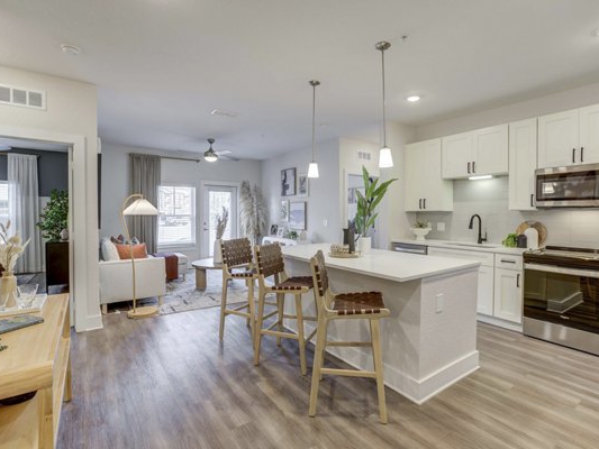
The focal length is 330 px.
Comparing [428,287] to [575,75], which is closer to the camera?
[428,287]

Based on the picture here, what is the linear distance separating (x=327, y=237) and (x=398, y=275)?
4.20m

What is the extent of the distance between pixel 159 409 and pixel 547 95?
192 inches

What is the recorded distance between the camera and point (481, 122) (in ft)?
14.4

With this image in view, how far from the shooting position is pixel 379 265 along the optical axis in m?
2.51

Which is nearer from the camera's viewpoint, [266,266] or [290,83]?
[266,266]

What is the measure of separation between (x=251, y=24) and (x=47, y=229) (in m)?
3.86

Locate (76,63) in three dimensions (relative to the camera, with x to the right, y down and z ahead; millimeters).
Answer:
(-2055, -1492, 3143)

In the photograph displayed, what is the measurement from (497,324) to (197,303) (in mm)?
3840

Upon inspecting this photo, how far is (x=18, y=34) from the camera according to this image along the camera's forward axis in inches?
105

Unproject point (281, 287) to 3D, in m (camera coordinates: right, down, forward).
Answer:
(-0.15, 0.52, 2.76)

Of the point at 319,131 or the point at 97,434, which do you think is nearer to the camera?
the point at 97,434

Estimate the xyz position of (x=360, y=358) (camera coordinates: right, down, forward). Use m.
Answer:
(0.51, 1.12, 2.78)

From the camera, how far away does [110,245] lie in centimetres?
474

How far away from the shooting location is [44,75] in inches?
134

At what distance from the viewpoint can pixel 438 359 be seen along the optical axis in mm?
2454

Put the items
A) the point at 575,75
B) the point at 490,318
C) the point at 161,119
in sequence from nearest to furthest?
the point at 575,75, the point at 490,318, the point at 161,119

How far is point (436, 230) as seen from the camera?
499 cm

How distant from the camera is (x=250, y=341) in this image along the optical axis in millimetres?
3389

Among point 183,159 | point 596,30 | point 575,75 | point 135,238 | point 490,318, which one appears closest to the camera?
point 596,30

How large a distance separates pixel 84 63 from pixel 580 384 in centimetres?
499

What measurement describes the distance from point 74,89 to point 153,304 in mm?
2834

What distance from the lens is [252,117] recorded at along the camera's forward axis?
488 cm
